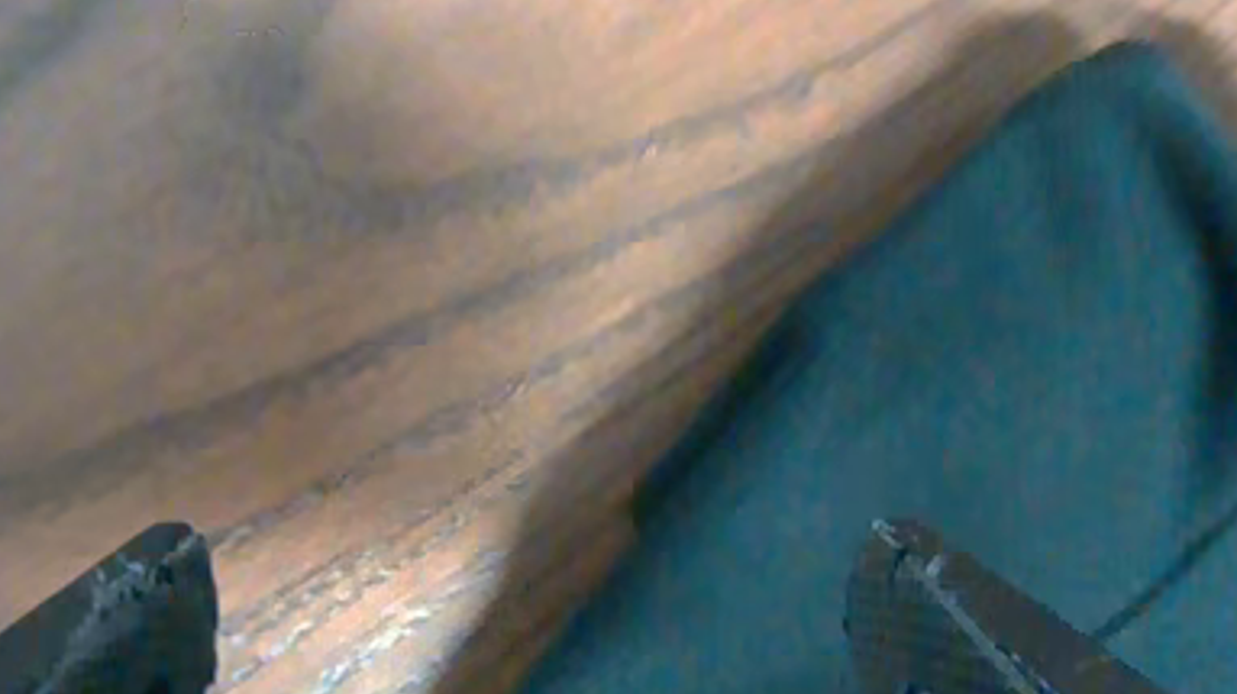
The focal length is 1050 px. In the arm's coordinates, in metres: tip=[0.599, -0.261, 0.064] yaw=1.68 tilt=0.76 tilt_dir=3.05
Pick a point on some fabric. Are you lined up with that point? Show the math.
Fabric: at (1180, 363)
Going straight down, the gripper lands at: (444, 551)
Error right in the image ≈ 0.118 m
Error up in the image ≈ 0.030 m
Image right, in the arm's axes = (cos(yaw), sin(yaw)) = (cos(1.68), sin(1.68)) = (-0.109, 0.994)
Image up, in the arm's axes = (-sin(yaw), cos(yaw)) = (-0.994, -0.109)
Move = error right · image right + error up · image up = 0.118 · (-0.109, 0.994) + 0.030 · (-0.994, -0.109) = (-0.043, 0.114) m
Goal = tip + move = (0.599, -0.261) + (-0.043, 0.114) = (0.556, -0.147) m
Length of the move = √((-0.043)² + 0.114²) = 0.122 m
Lined up (within 0.02 m)? 0.122 ≥ 0.02, so no
